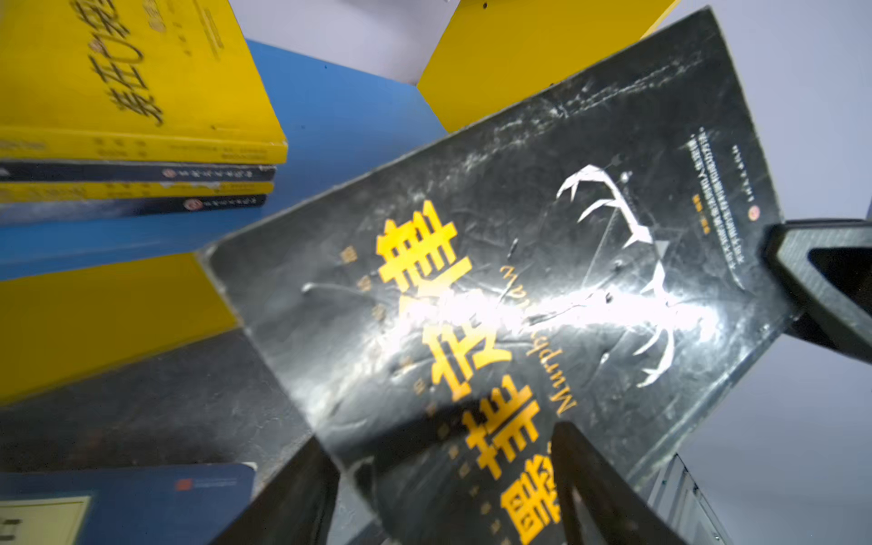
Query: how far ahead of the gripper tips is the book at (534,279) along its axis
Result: about 2.6 centimetres
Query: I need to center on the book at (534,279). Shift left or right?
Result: right
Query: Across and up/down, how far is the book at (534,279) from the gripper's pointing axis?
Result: 3.2 centimetres right and 4.0 centimetres up
